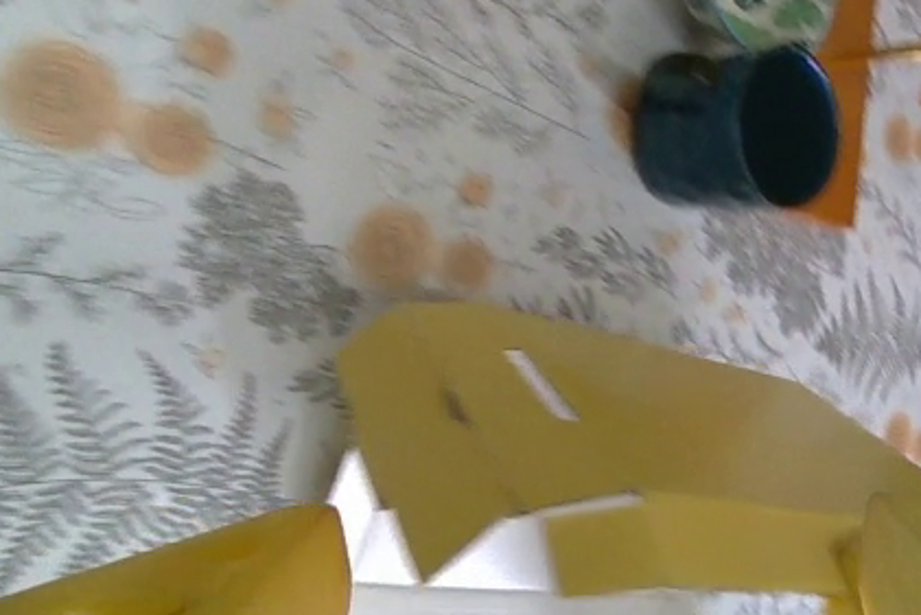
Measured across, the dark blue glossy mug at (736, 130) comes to 0.077 m.
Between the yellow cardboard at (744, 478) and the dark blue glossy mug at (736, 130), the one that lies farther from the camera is the dark blue glossy mug.
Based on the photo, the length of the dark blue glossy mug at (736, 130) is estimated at 0.115 m.
